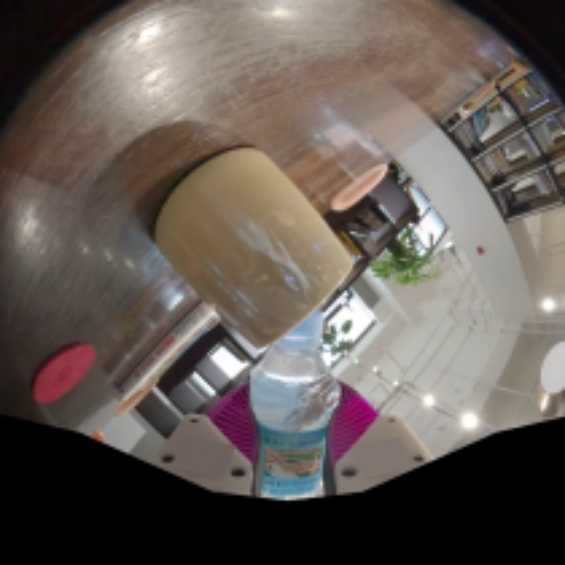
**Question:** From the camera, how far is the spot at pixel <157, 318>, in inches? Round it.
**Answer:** The spot at pixel <157, 318> appears at a camera distance of 11 in.

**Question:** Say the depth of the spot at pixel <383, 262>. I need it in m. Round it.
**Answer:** In camera coordinates, the spot at pixel <383, 262> has a depth of 2.00 m.

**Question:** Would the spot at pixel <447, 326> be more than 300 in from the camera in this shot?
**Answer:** No

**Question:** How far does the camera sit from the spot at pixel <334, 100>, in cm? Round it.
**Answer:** The spot at pixel <334, 100> sits 14 cm from the camera.

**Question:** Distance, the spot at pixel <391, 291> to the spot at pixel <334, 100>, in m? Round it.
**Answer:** Going straight from the spot at pixel <391, 291> to the spot at pixel <334, 100> covers 6.56 m.

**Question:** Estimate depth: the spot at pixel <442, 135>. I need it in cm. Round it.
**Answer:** Along the camera's viewing axis, the spot at pixel <442, 135> is 170 cm out.

